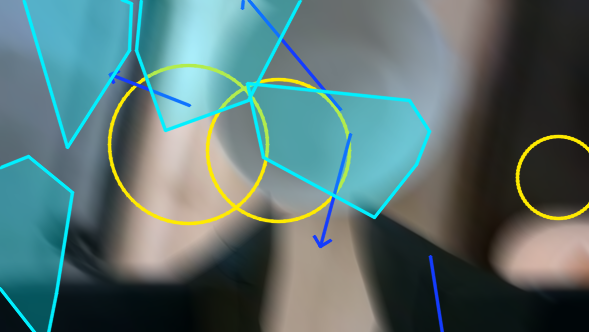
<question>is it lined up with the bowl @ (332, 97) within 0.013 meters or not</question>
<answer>no</answer>
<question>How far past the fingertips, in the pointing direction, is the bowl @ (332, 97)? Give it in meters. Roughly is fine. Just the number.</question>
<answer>0.18</answer>
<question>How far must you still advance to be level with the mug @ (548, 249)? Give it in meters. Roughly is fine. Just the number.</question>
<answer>0.04</answer>
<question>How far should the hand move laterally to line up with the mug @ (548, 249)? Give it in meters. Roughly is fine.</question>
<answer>0.12 right</answer>
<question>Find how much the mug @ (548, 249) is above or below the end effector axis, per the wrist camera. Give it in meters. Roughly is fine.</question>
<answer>0.04 down</answer>
